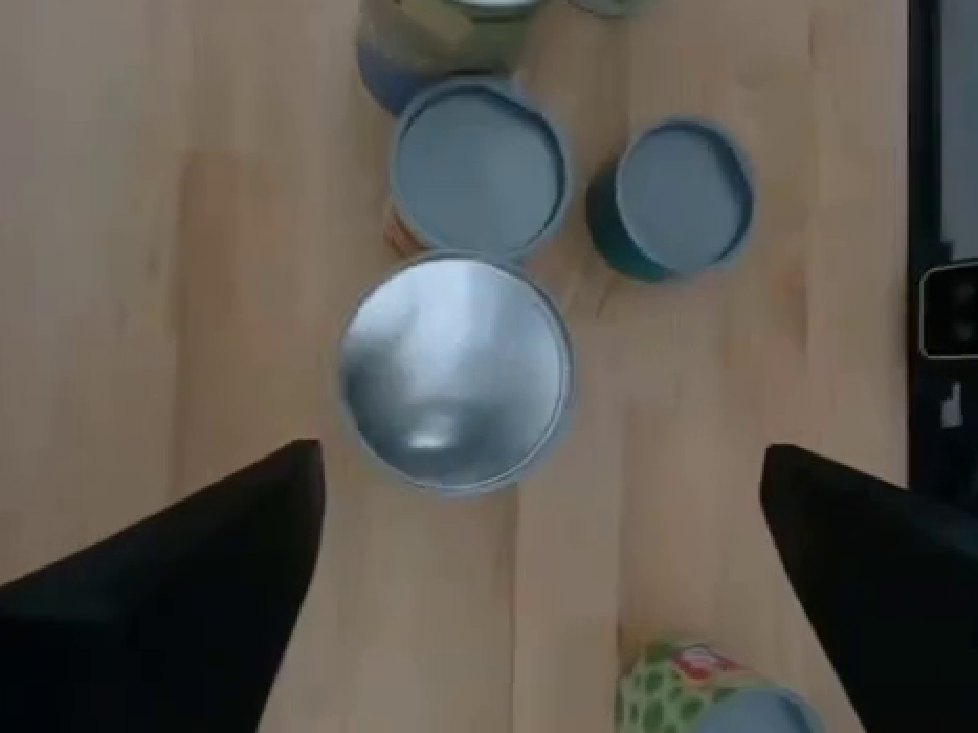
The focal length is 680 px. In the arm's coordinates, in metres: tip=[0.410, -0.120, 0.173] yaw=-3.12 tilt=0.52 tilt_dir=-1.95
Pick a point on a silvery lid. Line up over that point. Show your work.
Silvery lid: at (457, 373)
Spot straight below the gripper: (470, 469)
Gap right in the image ≈ -0.004 m
Gap up in the image ≈ 0.027 m
Image right, in the arm's axes = (cos(yaw), sin(yaw)) = (cos(-3.12), sin(-3.12)) = (-1.000, -0.022)
Image up, in the arm's axes = (-sin(yaw), cos(yaw)) = (0.022, -1.000)
Move = gap right × image right + gap up × image up = -0.004 × (-1.000, -0.022) + 0.027 × (0.022, -1.000) = (0.005, -0.027) m
New position = tip + move = (0.410, -0.120) + (0.005, -0.027) = (0.415, -0.147) m
Length of the move = √(0.005² + (-0.027)²) = 0.027 m
Lined up to begin with (within 0.02 m)? 0.027 ≥ 0.02, so no
